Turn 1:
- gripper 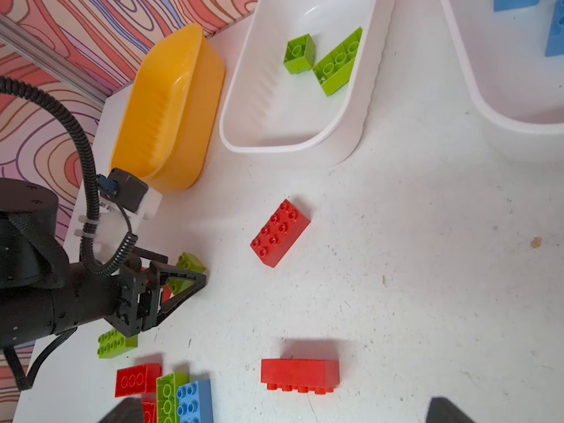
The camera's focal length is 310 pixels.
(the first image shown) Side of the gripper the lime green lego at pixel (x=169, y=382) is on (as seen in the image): left
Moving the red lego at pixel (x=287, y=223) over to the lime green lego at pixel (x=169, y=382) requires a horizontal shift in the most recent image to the left.
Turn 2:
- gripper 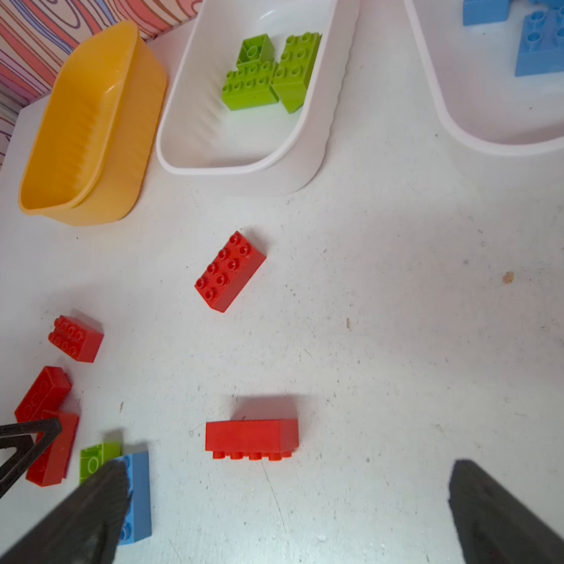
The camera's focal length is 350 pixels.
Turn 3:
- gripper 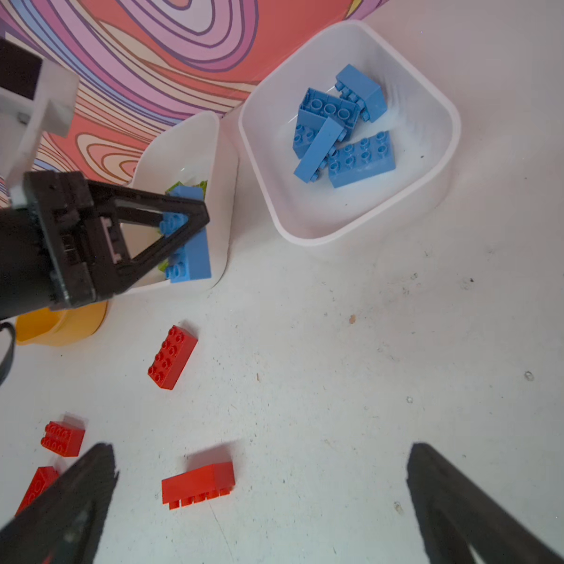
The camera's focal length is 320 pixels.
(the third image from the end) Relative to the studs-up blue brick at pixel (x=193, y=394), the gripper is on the right.
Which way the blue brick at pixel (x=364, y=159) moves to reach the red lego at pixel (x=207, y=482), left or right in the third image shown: left.
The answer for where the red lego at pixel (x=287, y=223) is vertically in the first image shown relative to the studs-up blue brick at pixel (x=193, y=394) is up.
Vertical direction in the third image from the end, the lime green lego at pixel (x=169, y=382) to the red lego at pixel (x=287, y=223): up.
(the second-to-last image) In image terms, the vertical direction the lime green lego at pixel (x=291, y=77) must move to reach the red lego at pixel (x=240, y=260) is down.
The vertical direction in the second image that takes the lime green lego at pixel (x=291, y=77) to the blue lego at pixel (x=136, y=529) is down.
